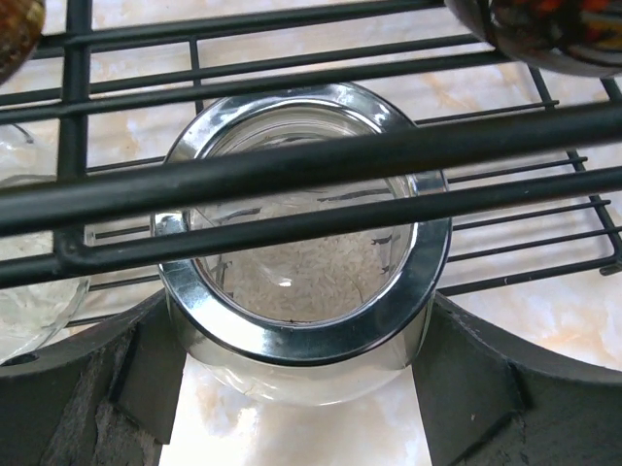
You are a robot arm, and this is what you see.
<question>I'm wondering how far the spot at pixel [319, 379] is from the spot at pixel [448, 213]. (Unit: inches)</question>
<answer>2.4in.</answer>
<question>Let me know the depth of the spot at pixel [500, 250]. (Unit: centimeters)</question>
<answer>20.6cm.</answer>
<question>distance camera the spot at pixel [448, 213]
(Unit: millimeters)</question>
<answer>69mm.</answer>
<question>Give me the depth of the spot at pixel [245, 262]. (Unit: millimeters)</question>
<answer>113mm.</answer>
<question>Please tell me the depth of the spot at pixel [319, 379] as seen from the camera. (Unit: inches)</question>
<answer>4.2in.</answer>
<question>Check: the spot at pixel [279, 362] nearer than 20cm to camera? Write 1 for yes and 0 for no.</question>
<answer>1</answer>
